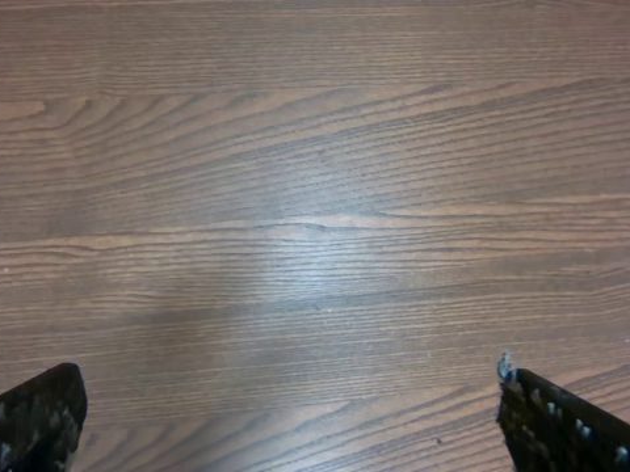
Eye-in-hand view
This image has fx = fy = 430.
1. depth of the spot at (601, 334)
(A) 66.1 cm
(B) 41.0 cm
B
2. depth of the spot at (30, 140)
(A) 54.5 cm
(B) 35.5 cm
B
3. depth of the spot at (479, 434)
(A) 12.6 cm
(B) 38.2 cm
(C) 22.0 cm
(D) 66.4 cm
B
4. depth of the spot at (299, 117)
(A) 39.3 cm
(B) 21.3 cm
A
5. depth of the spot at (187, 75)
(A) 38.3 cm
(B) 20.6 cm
A
